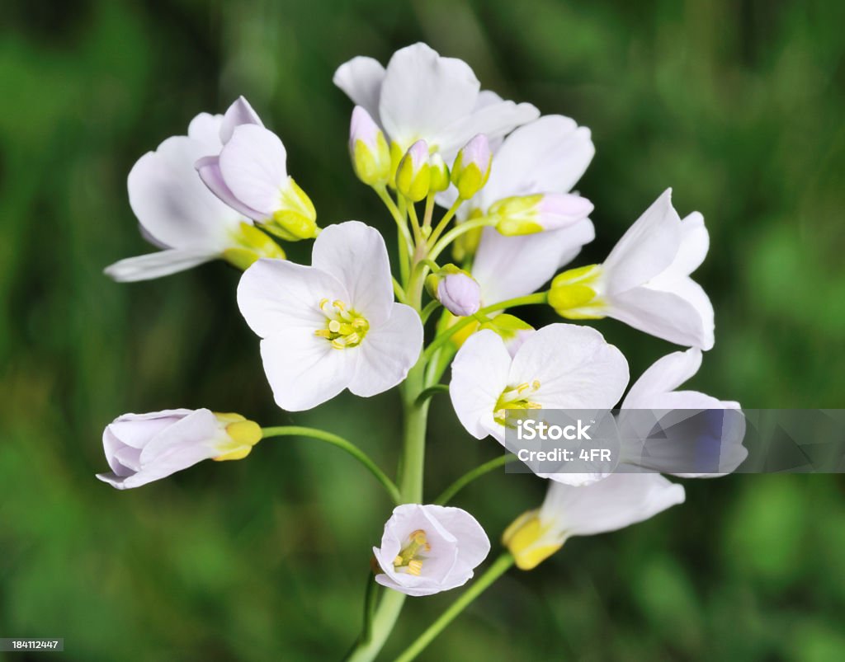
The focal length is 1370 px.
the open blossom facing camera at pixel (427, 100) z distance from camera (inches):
5
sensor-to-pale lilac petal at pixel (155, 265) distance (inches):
5
